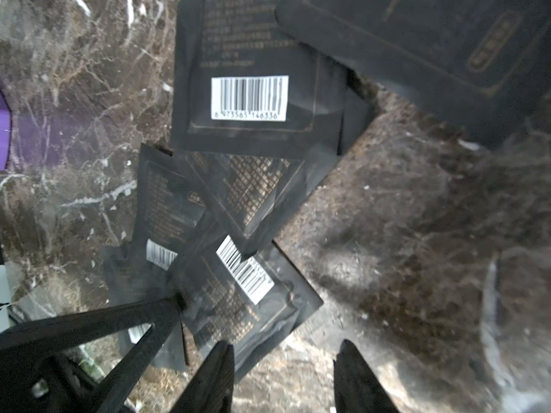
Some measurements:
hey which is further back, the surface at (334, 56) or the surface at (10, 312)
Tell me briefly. The surface at (10, 312) sits farther back.
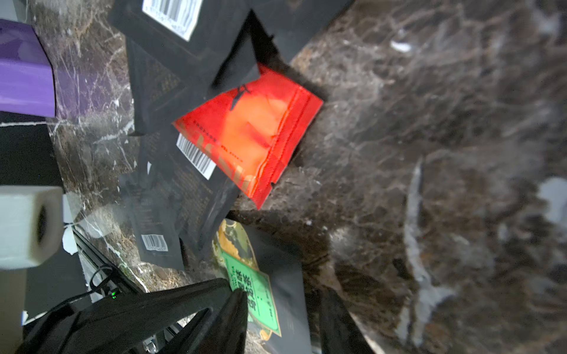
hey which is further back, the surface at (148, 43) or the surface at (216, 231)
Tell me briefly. The surface at (216, 231) sits farther back.
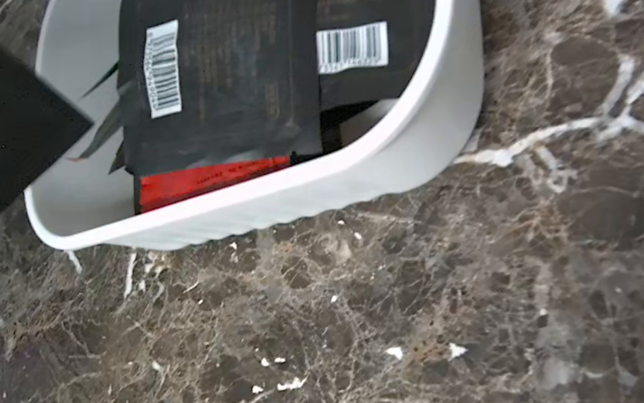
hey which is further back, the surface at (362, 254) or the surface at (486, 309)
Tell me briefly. The surface at (362, 254) sits farther back.
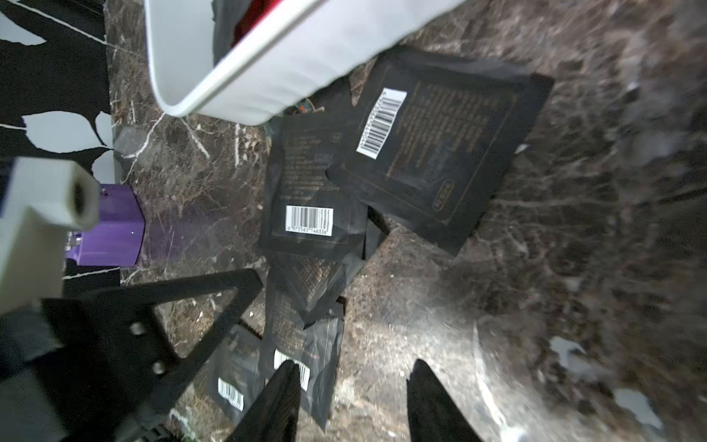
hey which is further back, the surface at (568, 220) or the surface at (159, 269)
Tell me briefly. The surface at (159, 269) sits farther back.
